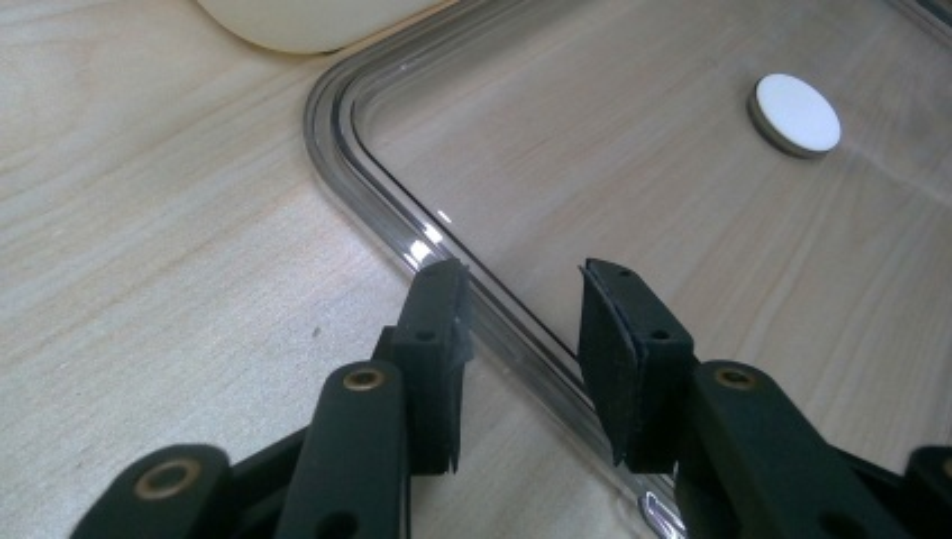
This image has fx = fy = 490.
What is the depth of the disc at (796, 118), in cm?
17.5
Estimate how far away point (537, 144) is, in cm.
14.6
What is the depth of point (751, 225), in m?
0.16
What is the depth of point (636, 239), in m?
0.14
